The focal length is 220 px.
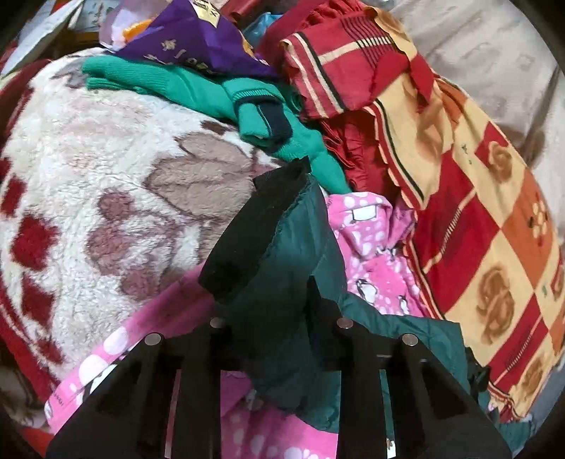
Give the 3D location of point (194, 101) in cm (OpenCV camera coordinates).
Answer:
(-7.1, -10.9, 14.9)

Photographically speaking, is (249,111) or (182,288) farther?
(249,111)

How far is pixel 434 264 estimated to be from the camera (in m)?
0.345

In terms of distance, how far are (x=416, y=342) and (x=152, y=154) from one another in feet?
0.543

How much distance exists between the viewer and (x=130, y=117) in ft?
0.354

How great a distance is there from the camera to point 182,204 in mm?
116

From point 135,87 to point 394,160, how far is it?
0.983 feet

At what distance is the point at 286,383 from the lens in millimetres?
95

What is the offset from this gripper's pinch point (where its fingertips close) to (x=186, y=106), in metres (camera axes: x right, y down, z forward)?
(-0.076, -0.138, 0.016)

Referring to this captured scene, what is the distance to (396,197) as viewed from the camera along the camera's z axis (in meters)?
0.276

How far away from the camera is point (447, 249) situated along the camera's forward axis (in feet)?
1.140

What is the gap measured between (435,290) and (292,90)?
434 mm

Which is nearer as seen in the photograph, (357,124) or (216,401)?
(216,401)

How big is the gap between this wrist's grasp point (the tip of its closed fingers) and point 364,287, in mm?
223

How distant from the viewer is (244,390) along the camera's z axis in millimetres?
116

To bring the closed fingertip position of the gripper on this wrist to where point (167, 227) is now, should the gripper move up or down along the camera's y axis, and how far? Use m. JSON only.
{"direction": "up", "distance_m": 0.037}

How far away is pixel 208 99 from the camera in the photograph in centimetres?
15.6

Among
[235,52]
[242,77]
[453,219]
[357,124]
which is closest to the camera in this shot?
[235,52]

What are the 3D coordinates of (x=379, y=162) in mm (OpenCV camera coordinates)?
(130, -90, 255)

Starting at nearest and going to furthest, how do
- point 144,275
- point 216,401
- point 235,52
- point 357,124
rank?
point 216,401 < point 144,275 < point 235,52 < point 357,124

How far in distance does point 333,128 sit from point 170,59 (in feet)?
0.628

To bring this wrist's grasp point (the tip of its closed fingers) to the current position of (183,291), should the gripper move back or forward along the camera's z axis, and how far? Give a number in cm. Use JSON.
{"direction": "back", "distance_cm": 2.9}

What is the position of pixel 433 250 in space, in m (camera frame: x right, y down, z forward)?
(0.295, 0.036, 0.343)

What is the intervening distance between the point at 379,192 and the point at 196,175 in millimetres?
241

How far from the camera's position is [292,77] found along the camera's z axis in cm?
20.7

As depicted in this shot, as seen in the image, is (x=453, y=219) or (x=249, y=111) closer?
(x=249, y=111)

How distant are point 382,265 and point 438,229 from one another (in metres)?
0.140
